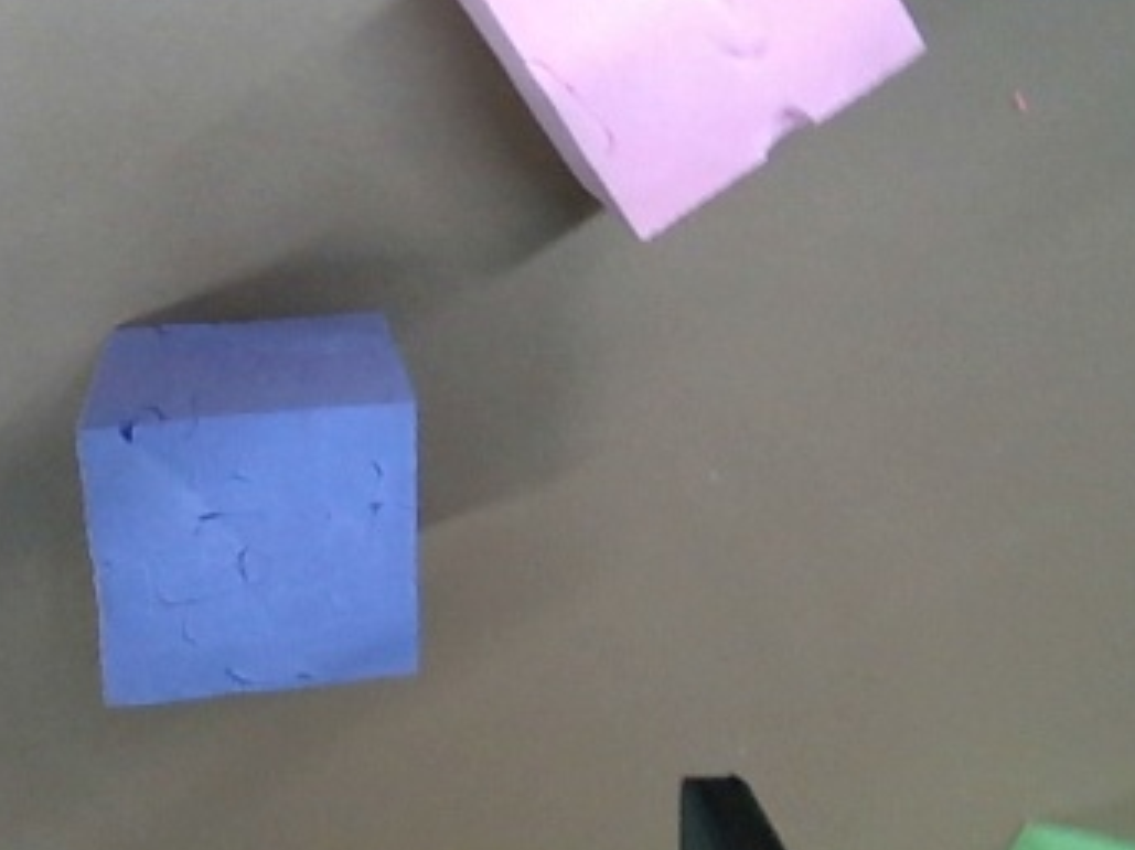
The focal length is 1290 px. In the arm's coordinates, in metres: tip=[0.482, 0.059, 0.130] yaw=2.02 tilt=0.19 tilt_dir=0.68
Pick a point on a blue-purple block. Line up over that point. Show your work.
Blue-purple block: at (246, 444)
Where the gripper would land: (309, 522)
Gap right in the picture ≈ -0.011 m
Gap up in the picture ≈ 0.015 m
Picture right, in the arm's axes = (cos(yaw), sin(yaw)) = (cos(2.02), sin(2.02)) = (-0.434, 0.901)
Picture up, in the arm's axes = (-sin(yaw), cos(yaw)) = (-0.901, -0.434)
Move = gap right · picture right + gap up · picture up = -0.011 · (-0.434, 0.901) + 0.015 · (-0.901, -0.434) = (-0.009, -0.016) m
Target = tip + move = (0.482, 0.059) + (-0.009, -0.016) = (0.473, 0.043) m
Distance to move = √((-0.009)² + (-0.016)²) = 0.018 m
Lined up already (within 0.02 m)? 0.018 < 0.02, so yes
